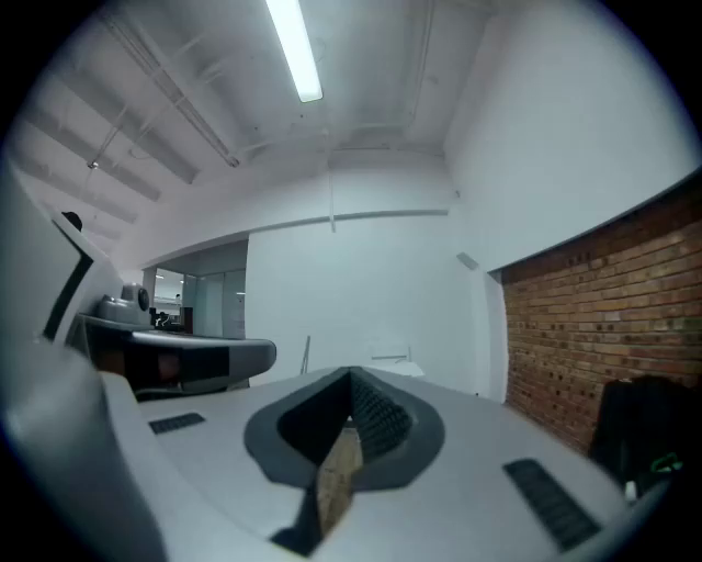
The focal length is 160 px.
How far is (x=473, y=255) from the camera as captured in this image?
133.1 cm

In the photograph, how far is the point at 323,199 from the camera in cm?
163.1

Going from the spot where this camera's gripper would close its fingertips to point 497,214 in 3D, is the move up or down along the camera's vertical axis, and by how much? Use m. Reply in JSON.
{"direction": "up", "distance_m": 0.599}

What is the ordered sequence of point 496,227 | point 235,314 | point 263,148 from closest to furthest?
1. point 496,227
2. point 263,148
3. point 235,314

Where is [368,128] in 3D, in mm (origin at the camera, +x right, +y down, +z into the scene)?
(182, -1791, 1522)

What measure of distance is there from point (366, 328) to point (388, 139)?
7.210 feet

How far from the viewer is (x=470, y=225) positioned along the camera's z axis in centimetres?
139.4

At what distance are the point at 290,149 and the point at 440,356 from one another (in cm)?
299.3

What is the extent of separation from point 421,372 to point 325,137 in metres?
2.55

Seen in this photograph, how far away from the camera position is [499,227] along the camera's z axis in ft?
3.38

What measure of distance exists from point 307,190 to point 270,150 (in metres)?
1.04

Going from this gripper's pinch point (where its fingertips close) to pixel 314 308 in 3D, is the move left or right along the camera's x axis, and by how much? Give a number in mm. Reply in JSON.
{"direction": "left", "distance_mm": 347}

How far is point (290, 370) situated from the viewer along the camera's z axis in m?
1.42

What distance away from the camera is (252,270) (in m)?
1.62

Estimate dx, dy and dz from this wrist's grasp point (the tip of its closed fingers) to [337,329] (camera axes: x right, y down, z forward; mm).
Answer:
(-129, 376, 1349)

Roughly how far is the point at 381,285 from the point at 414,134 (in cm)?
187.9

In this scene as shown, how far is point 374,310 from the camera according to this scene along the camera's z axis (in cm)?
145.6

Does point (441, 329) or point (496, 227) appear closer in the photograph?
point (496, 227)

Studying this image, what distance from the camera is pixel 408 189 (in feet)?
5.17

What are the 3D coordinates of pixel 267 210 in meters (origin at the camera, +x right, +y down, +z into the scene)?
(-0.966, -0.818, 1.671)

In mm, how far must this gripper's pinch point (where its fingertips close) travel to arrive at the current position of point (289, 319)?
1551

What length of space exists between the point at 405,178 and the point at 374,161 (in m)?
0.42

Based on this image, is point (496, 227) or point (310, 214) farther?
point (310, 214)

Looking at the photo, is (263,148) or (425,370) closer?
(425,370)

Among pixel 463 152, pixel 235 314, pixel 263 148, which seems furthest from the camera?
pixel 235 314

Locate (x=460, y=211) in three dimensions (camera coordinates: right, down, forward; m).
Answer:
(1.135, -0.749, 1.488)

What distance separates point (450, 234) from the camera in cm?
151.5
